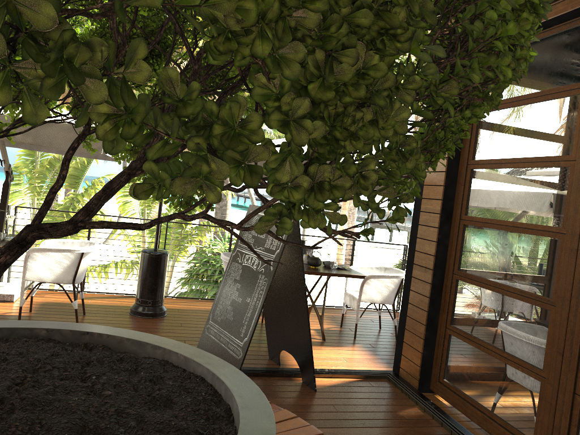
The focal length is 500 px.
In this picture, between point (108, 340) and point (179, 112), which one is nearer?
point (179, 112)

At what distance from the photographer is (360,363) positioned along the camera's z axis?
480cm

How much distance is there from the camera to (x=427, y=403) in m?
3.92

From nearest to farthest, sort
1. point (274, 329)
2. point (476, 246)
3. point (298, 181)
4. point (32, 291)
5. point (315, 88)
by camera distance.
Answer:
point (315, 88), point (298, 181), point (476, 246), point (274, 329), point (32, 291)

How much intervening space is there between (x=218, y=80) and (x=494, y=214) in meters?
2.37

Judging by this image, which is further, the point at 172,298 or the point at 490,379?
the point at 172,298

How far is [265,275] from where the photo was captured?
12.3 ft

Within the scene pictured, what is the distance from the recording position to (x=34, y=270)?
4721 millimetres

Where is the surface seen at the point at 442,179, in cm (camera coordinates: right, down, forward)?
(127, -23, 419)

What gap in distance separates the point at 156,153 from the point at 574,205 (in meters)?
3.16

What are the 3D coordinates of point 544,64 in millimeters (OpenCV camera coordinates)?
(1727, -972, 3413)

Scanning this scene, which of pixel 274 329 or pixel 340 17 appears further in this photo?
pixel 274 329

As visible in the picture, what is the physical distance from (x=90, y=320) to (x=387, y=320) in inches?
146

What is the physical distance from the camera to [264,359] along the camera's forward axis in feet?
15.0

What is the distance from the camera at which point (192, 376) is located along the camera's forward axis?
74.0 inches

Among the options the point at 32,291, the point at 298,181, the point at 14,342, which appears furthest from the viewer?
the point at 32,291

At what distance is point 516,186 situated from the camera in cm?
354

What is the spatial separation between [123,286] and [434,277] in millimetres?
13541

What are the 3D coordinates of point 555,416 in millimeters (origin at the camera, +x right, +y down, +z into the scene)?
(1574, 1234, 2979)

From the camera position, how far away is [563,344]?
9.78 ft

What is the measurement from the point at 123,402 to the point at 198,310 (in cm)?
459

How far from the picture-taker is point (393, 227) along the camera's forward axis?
169 feet

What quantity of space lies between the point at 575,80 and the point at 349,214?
21184mm
